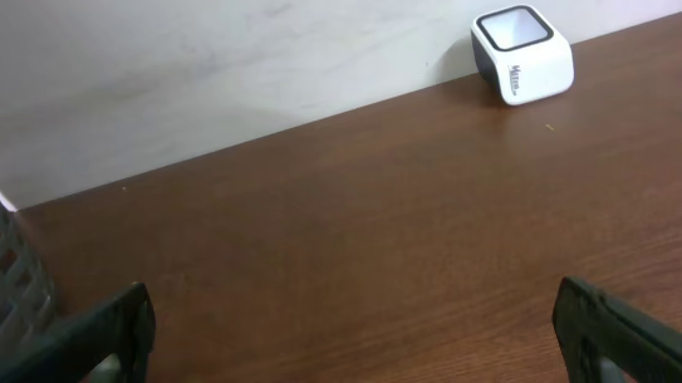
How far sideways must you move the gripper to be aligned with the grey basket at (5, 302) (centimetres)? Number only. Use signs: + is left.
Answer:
+26.9
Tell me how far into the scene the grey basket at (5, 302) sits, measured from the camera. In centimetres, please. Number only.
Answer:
30.9
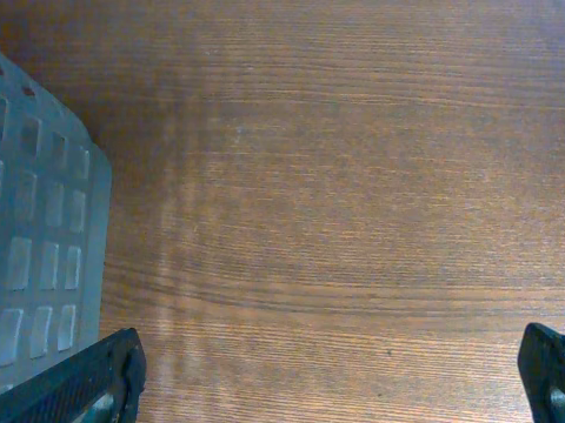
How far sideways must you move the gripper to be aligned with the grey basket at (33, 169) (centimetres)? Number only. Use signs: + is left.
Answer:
+17.2
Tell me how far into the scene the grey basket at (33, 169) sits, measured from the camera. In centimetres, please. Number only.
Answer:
21.6
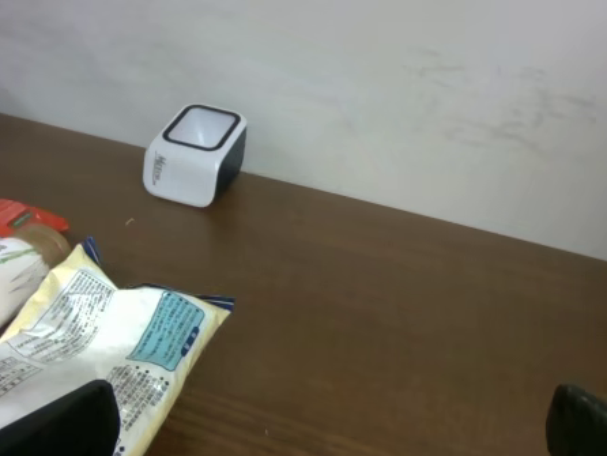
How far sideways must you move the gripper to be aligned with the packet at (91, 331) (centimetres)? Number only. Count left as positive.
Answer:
+15.7
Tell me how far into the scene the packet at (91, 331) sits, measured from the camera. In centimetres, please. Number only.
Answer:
28.6
